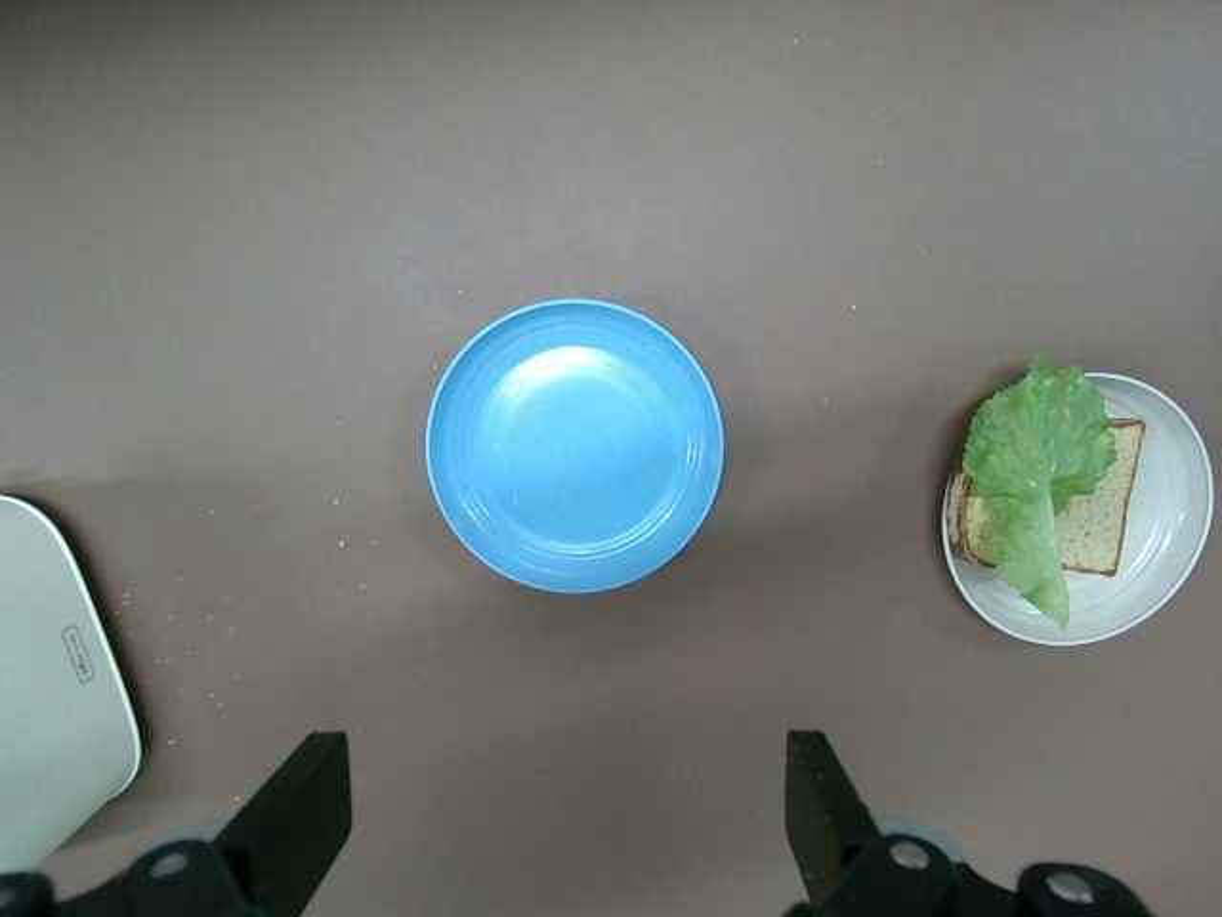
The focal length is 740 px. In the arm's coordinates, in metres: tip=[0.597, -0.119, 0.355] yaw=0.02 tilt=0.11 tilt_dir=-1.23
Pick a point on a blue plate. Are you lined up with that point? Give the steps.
Blue plate: pixel (577, 442)
Going straight down, the gripper lands at: (584, 460)
Offset right in the picture ≈ -0.005 m
Offset up in the picture ≈ 0.013 m
Picture right, in the arm's axes = (cos(yaw), sin(yaw)) = (cos(0.02), sin(0.02)) = (1.000, 0.020)
Picture up, in the arm's axes = (-sin(yaw), cos(yaw)) = (-0.020, 1.000)
Move = offset right × picture right + offset up × picture up = -0.005 × (1.000, 0.020) + 0.013 × (-0.020, 1.000) = (-0.005, 0.013) m
Goal = tip + move = (0.597, -0.119) + (-0.005, 0.013) = (0.592, -0.106) m
Distance to move = √((-0.005)² + 0.013²) = 0.014 m
Lined up (within 0.02 m)? 0.014 < 0.02, so yes
